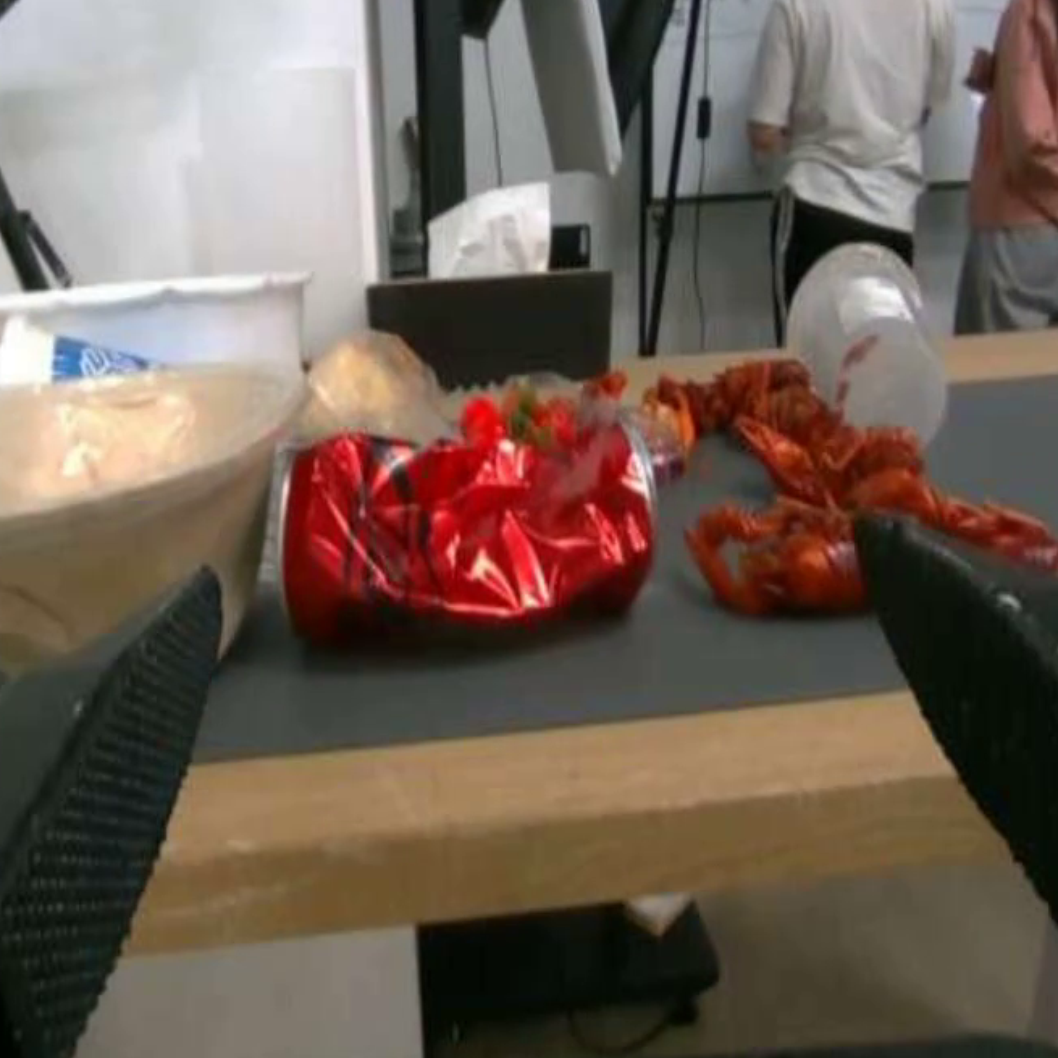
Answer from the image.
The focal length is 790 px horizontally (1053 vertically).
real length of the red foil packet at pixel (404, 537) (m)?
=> 0.13 m
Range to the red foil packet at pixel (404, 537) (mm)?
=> 272 mm
